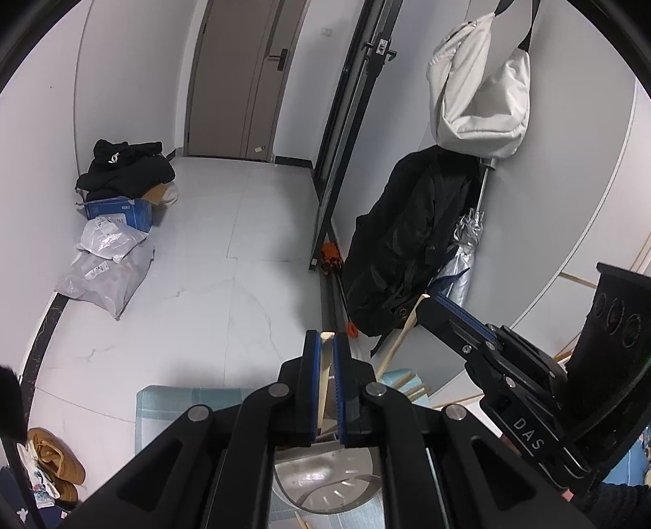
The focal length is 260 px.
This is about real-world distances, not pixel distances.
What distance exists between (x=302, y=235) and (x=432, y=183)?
1073 mm

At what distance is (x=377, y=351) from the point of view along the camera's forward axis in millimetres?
792

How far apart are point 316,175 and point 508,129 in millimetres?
1967

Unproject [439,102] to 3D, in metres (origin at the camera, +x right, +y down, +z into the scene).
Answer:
(0.176, -0.255, 0.316)

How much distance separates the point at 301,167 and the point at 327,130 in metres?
0.486

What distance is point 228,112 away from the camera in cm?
188.8

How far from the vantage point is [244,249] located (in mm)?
1213

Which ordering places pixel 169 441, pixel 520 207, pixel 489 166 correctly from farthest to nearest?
pixel 489 166, pixel 520 207, pixel 169 441

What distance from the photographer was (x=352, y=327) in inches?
38.39

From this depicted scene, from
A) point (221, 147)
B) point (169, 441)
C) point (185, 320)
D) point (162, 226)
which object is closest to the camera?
point (169, 441)

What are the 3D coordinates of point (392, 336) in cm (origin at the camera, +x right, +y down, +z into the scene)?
(19.9, 21.4, 72.9)

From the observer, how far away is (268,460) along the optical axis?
0.166ft

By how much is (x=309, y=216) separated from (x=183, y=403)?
4.709 feet

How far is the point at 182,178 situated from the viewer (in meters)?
1.676

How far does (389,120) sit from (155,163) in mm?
1080

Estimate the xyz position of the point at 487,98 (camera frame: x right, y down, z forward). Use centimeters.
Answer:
(28.8, -30.0, 31.9)

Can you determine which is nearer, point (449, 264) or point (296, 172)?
point (449, 264)

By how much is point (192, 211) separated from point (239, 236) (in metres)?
0.399

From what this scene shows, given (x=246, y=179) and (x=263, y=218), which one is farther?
(x=246, y=179)

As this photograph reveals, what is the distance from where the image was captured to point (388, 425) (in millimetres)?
59

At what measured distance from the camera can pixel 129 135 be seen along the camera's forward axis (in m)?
1.084

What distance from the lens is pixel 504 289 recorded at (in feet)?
1.240
